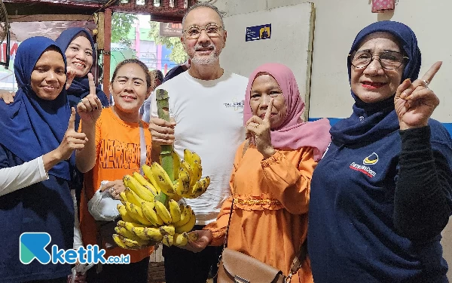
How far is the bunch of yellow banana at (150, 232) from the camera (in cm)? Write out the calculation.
Opposite edges: (116, 225), (194, 224)
Physical size: about 27.4 cm
Apparent size = sqrt((194 - 116)^2 + (225 - 224)^2) = 78 px
Focal length: about 380 px
Distance = focal length * physical size / apparent size = 380 * 27.4 / 78 = 133.5 cm
